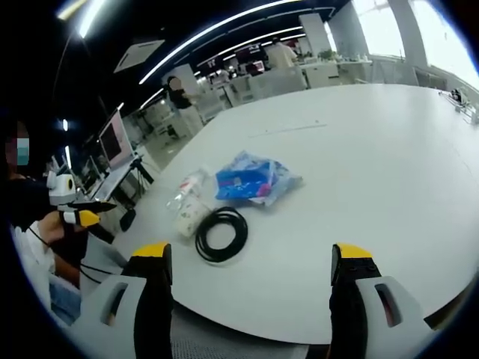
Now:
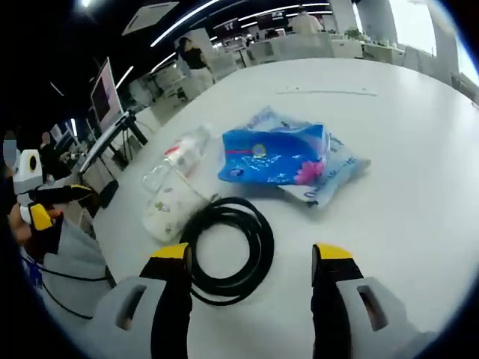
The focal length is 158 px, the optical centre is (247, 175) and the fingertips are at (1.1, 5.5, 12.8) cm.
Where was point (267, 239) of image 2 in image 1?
[244, 227]
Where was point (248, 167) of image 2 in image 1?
[231, 191]
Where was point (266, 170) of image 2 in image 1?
[241, 191]
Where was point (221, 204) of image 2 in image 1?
[219, 212]
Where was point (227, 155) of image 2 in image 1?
[219, 185]
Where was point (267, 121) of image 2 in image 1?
[243, 161]
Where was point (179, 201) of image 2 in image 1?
[195, 211]
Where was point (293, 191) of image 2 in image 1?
[255, 200]
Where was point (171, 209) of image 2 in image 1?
[191, 215]
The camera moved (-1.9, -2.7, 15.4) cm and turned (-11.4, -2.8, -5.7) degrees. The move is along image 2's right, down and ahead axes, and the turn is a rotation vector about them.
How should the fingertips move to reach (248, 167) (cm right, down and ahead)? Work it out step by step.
In image 1: (231, 191)
Lens distortion: too large to triangulate
Depth by eye ≈ 19.2 cm
Right of the camera = (x - centre x) × depth / focal length = (248 - 247) × 19.2 / 158 = 0.1 cm
Down from the camera = (y - centre y) × depth / focal length = (167 - 175) × 19.2 / 158 = -1.0 cm
From the fingertips = (right, down, depth) - fingertips = (0.1, -1.0, 19.2) - (1.1, 5.5, 12.8) = (-1.0, -6.5, 6.4) cm
Is that point where the fingertips would close? no
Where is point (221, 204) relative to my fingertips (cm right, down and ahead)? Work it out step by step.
In image 1: (219, 212)
Lens distortion: small
Without the rotation = (219, 212) rotated by (11.4, 2.8, 5.7) degrees = (226, 177)
Disparity in y = 177 - 204 = -27 px
Pixels from centre = 177 - 175 = 2 px
Depth = (focal length × move down - pixels from centre × move ahead) / disparity = (158 × (-2.7) - 2 × 15.4) / (-27) = (-426.6 - 30.8) / (-27) = -457.4 / (-27) = 16.9 cm
Right of the camera = (x - centre x) × depth / focal length = (221 - 247) × 16.9 / 158 = -2.8 cm
Down from the camera = (y - centre y) × depth / focal length = (204 - 175) × 16.9 / 158 = 3.1 cm
From the fingertips = (right, down, depth) - fingertips = (-2.8, 3.1, 16.9) - (1.1, 5.5, 12.8) = (-3.9, -2.4, 4.1) cm
Is that point where the fingertips would close? no
